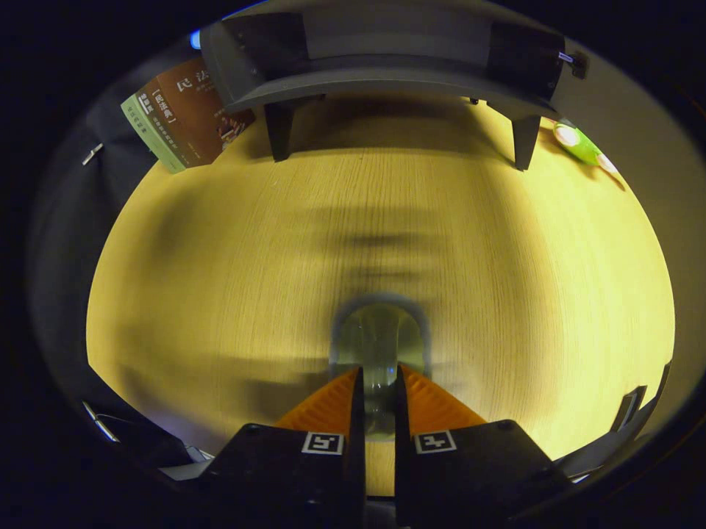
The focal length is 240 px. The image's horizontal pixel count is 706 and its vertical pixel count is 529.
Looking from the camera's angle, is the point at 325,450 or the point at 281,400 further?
the point at 281,400

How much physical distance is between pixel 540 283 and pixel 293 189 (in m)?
0.203

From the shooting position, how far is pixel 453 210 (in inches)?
6.24

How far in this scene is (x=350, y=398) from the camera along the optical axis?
0.339ft

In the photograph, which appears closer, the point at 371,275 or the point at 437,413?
the point at 437,413

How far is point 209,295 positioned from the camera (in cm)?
15.6

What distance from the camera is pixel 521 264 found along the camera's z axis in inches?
5.37

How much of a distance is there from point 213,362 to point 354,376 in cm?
10.3

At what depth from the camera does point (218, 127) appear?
202 mm

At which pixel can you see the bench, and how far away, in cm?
(198, 279), 16.2 cm

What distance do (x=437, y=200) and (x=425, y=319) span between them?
9.8 centimetres

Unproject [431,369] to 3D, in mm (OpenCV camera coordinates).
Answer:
(44, 69, 121)

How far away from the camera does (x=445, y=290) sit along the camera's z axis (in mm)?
138

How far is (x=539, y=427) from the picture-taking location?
3.51 inches

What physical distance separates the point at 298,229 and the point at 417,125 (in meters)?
0.174

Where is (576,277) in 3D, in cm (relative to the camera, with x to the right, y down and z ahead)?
(17.0, 0.9, 12.6)

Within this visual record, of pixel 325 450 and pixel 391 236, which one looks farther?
pixel 391 236

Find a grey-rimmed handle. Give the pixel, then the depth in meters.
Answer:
(379, 334), 0.130 meters

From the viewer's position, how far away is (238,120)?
0.736 feet
